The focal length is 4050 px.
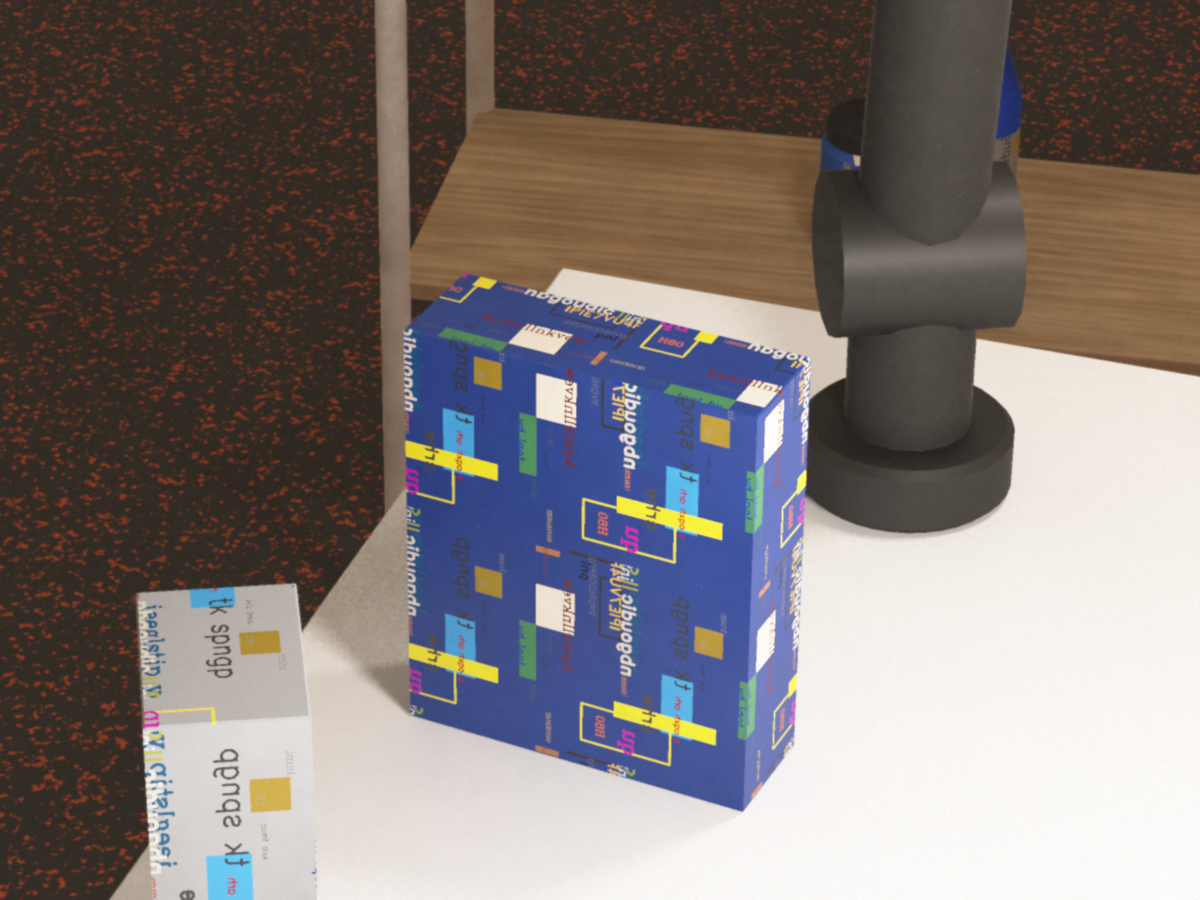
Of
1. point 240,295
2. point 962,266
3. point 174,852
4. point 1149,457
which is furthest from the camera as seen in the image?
point 240,295

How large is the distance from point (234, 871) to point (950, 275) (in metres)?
0.497

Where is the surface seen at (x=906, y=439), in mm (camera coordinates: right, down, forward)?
(146, -5, 1924)

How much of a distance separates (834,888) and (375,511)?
1.426 meters

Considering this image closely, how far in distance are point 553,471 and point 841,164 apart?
111.7 centimetres

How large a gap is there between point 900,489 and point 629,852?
0.929 feet

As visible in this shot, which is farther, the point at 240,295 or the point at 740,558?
the point at 240,295

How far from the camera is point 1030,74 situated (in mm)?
3748

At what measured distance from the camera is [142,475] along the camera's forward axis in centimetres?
312.7

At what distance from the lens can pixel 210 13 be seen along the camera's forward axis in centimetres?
384.2

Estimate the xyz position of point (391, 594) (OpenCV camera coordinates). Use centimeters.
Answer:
(-9.7, 6.7, 188.0)

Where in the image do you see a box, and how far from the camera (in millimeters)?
(605, 537), 1698 millimeters

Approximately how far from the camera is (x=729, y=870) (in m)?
1.702

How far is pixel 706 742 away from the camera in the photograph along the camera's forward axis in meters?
1.727

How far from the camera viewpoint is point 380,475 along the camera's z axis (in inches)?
123.27

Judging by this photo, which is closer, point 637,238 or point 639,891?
point 639,891

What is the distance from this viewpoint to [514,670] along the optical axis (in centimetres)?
175.6

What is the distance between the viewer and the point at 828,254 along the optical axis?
189.7 centimetres
